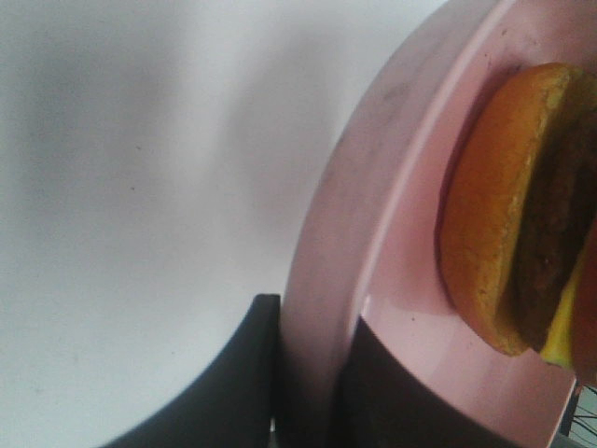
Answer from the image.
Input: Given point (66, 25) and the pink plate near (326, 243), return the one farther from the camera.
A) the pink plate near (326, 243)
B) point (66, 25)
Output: B
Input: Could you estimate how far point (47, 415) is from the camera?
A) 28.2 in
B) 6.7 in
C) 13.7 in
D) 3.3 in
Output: B
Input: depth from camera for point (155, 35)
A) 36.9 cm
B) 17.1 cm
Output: B
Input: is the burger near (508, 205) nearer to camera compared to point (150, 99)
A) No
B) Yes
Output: B
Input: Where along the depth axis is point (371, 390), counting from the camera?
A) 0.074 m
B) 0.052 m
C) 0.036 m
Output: A
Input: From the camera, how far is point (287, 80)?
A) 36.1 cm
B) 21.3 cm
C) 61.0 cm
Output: B
